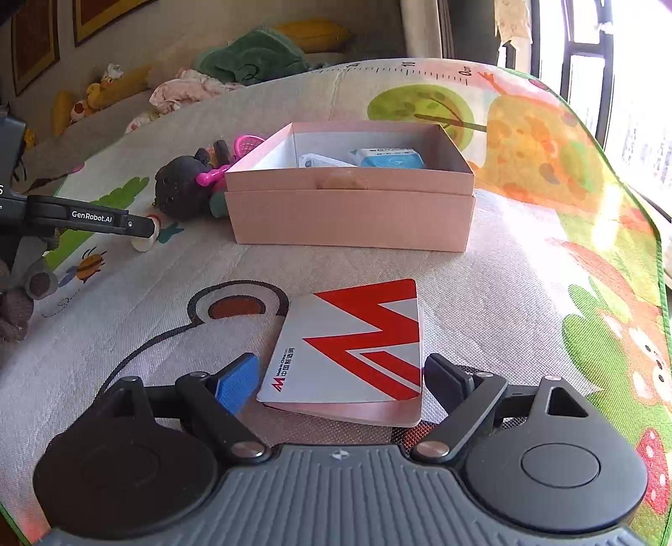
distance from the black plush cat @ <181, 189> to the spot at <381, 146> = 248 mm
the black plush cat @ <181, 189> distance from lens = 273 mm
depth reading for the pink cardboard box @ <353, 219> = 243 mm
